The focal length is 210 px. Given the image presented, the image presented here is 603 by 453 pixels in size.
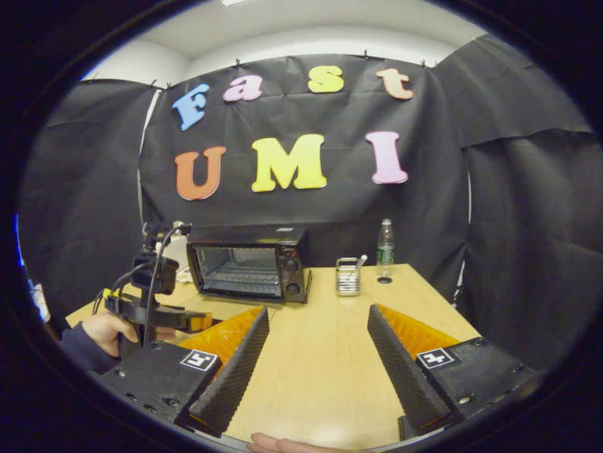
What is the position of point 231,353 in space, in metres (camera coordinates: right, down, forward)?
(-0.038, 0.075, 0.081)

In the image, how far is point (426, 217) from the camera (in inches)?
32.64

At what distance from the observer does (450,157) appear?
2.437 feet

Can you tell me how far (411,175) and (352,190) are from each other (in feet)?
0.988

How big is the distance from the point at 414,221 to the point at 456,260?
0.351m

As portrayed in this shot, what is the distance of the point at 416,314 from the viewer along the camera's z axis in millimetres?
421

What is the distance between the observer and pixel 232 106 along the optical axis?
34.29 inches

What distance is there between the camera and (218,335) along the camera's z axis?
0.097 m

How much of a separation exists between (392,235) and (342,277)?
0.867 feet

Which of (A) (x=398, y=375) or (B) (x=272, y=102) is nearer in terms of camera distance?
(A) (x=398, y=375)

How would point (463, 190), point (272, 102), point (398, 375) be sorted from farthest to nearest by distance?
1. point (272, 102)
2. point (463, 190)
3. point (398, 375)

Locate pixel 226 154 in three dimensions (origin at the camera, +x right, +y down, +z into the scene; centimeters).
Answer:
(-38.5, -41.3, 91.2)

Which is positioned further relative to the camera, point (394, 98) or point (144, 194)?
point (144, 194)

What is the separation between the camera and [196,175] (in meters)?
0.943

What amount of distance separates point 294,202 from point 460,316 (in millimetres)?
821

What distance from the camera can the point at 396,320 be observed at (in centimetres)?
11.1

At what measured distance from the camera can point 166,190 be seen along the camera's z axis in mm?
962

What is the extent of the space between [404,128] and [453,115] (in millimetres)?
344

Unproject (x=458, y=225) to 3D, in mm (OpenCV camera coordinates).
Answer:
(772, -11, 775)

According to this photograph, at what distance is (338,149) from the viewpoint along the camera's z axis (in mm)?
870

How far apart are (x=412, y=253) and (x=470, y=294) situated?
16.84 inches

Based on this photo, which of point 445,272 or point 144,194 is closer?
point 445,272

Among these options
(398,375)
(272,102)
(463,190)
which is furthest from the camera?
(272,102)
